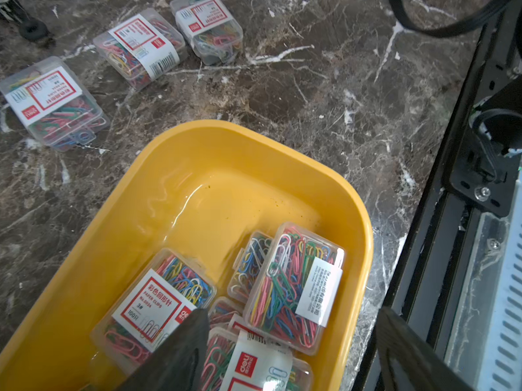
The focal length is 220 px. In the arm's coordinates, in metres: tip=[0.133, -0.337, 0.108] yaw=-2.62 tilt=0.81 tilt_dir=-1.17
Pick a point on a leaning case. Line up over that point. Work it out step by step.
Leaning case: pixel (293, 286)
Going straight down, the gripper lands at: (283, 306)
Gap right in the image ≈ 0.006 m
Gap up in the image ≈ 0.011 m
Image right, in the arm's axes = (cos(yaw), sin(yaw)) = (cos(-2.62), sin(-2.62)) = (-0.867, -0.498)
Image up, in the arm's axes = (-sin(yaw), cos(yaw)) = (0.498, -0.867)
Move = gap right * image right + gap up * image up = 0.006 * (-0.867, -0.498) + 0.011 * (0.498, -0.867) = (0.000, -0.013) m
Goal = tip + move = (0.133, -0.337) + (0.000, -0.013) = (0.133, -0.350) m
Distance to move = sqrt(0.000^2 + (-0.013)^2) = 0.013 m
Lined up before moving (within 0.02 m)? 0.013 < 0.02, so yes
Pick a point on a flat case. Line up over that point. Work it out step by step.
Flat case: pixel (156, 299)
Going straight down, the gripper lands at: (283, 306)
Gap right in the image ≈ -0.087 m
Gap up in the image ≈ 0.003 m
Image right, in the arm's axes = (cos(yaw), sin(yaw)) = (cos(-2.62), sin(-2.62)) = (-0.867, -0.498)
Image up, in the arm's axes = (-sin(yaw), cos(yaw)) = (0.498, -0.867)
Move = gap right * image right + gap up * image up = -0.087 * (-0.867, -0.498) + 0.003 * (0.498, -0.867) = (0.077, 0.041) m
Goal = tip + move = (0.133, -0.337) + (0.077, 0.041) = (0.210, -0.296) m
Distance to move = sqrt(0.077^2 + 0.041^2) = 0.087 m
Lined up before moving (within 0.02 m)? 0.087 >= 0.02, so no
